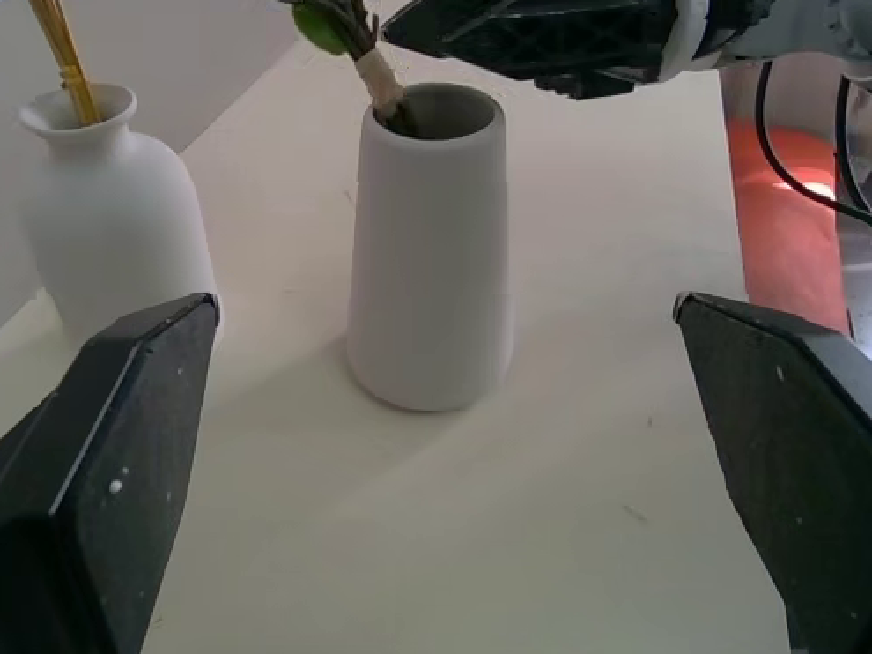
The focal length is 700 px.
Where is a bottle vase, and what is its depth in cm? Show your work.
Pixel: (113, 222)
Edges: (23, 230), (189, 174)
Span in the image = √((189 - 23)² + (230 - 174)²) = 175 px
Physical span ≈ 7.3 cm
Depth = focal length · physical span / span in the image = 700 · 7.3 / 175 = 29.2 cm
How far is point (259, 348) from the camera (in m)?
0.361
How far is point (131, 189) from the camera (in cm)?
28.6
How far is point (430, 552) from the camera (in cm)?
27.3
